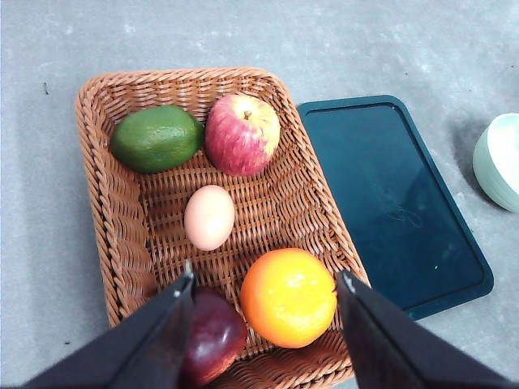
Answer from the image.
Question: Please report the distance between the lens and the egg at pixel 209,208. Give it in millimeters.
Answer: about 317 mm

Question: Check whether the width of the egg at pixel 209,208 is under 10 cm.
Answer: yes

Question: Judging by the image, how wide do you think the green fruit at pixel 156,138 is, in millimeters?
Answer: about 55 mm

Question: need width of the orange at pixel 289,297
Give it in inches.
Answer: about 2.9 in

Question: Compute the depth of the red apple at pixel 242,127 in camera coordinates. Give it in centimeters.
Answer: about 32.3 cm

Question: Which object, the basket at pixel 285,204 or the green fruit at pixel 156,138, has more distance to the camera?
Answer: the basket

